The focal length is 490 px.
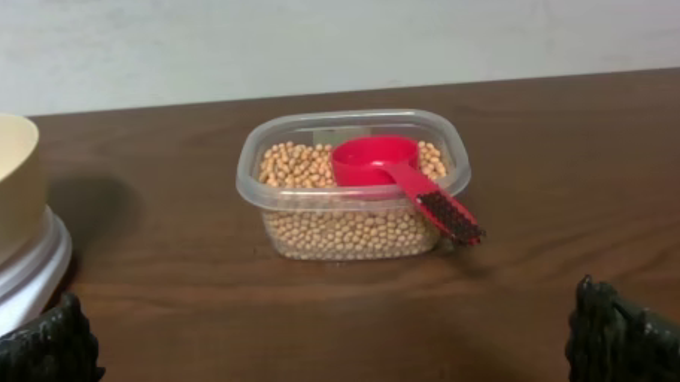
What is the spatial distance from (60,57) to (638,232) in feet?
2.05

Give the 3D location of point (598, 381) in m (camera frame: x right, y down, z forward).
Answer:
(0.042, 0.031, 0.082)

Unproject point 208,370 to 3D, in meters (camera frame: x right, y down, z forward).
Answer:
(-0.077, 0.105, 0.285)

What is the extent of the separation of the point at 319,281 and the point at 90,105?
436 millimetres

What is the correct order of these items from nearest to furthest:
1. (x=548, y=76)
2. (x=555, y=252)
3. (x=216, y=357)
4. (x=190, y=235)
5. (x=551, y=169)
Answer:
(x=216, y=357) < (x=555, y=252) < (x=190, y=235) < (x=551, y=169) < (x=548, y=76)

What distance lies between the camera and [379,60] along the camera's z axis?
598mm

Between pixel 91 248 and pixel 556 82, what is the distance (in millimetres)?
553

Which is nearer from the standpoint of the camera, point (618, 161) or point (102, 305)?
point (102, 305)

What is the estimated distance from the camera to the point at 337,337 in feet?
0.99

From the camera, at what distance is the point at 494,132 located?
0.51 metres

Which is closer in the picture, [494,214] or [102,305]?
[102,305]

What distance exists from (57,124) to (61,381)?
58.8 centimetres

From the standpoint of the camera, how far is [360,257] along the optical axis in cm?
34.8

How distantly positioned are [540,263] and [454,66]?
336 mm

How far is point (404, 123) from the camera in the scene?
38.9cm

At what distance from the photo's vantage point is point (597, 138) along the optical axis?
1.605 ft

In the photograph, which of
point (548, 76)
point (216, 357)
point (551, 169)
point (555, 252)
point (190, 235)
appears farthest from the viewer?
point (548, 76)

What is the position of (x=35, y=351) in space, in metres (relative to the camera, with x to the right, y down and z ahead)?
(-0.051, 0.027, 0.080)

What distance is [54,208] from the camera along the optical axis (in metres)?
0.43

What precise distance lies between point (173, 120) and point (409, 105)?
0.927ft

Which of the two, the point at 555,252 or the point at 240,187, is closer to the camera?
the point at 240,187

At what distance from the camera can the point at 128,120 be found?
58.0cm

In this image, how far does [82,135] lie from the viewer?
0.55m
